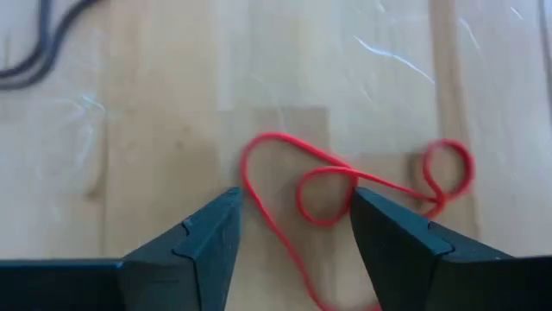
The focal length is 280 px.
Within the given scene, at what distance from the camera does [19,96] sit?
88mm

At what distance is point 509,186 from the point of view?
8.7 cm

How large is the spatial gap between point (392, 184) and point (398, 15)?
0.177 ft

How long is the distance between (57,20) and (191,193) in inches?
2.76

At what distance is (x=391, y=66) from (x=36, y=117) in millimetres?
113

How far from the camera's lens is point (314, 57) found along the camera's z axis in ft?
0.292

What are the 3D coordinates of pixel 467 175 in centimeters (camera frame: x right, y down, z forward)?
(6.1, 0.7, 8.7)

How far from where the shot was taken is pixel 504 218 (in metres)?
0.087

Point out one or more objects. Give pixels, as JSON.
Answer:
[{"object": "red rubber band", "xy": [345, 185]}]

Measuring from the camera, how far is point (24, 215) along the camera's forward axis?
8.8 centimetres

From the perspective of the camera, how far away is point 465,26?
9.0 cm

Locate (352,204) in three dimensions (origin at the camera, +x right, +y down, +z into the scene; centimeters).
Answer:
(2.3, 1.5, 8.5)

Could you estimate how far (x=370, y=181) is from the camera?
8.8 centimetres

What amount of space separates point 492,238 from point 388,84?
0.189ft

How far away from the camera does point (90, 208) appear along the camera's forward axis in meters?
0.088
